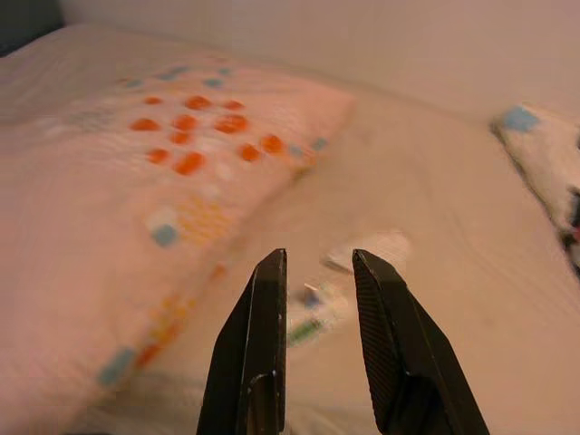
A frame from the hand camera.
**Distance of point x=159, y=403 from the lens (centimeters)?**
37.1 cm

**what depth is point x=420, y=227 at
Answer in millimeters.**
565 mm

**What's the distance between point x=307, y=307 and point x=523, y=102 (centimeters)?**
85.3 cm

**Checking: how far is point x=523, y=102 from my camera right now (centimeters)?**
90.1 cm

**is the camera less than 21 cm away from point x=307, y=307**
no

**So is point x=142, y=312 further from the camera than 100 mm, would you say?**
yes

